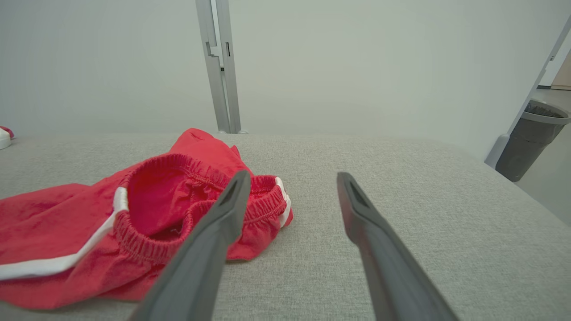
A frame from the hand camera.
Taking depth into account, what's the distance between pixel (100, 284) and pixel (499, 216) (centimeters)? Looks like 40.0 centimeters.
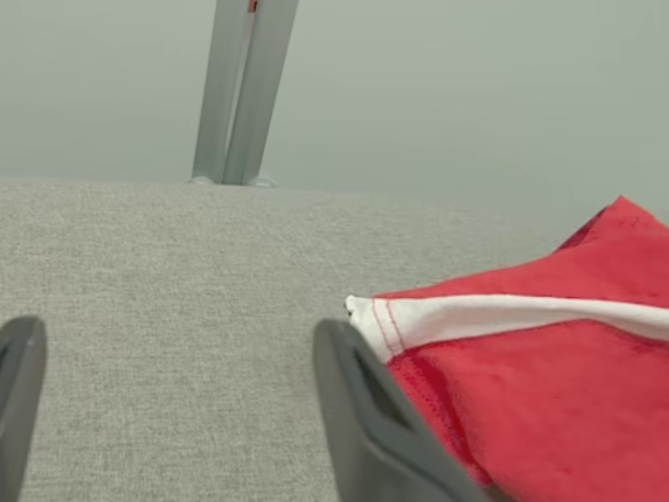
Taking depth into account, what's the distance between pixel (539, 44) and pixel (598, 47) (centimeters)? Looks like 7.3 centimeters.
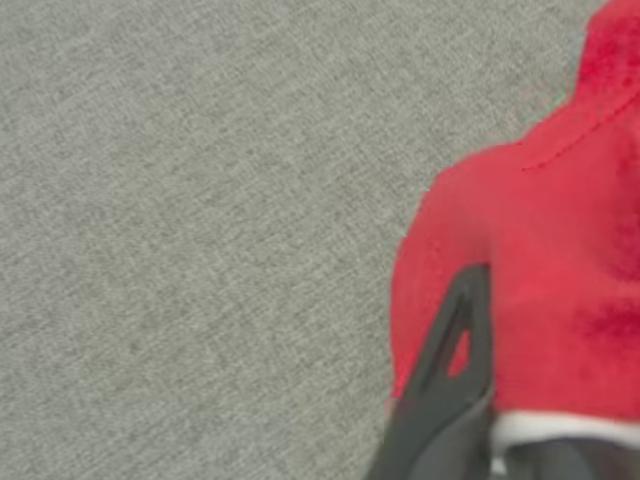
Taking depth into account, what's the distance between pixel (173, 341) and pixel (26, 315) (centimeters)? Looks like 3.8 centimeters.
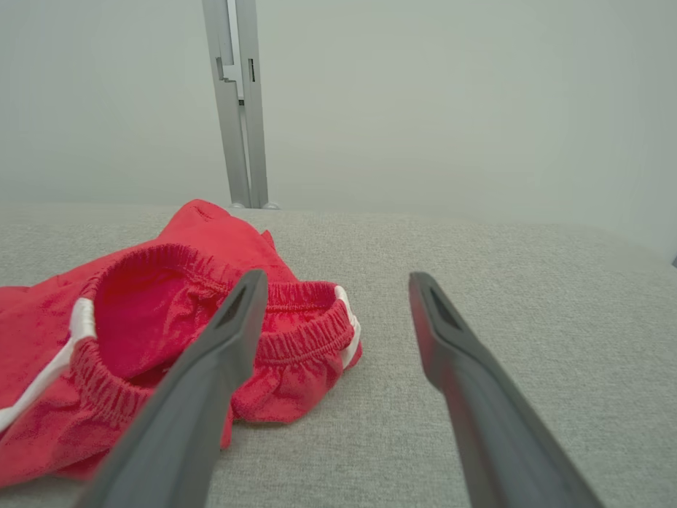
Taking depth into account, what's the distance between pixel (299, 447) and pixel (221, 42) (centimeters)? Looks like 61.6 centimeters.
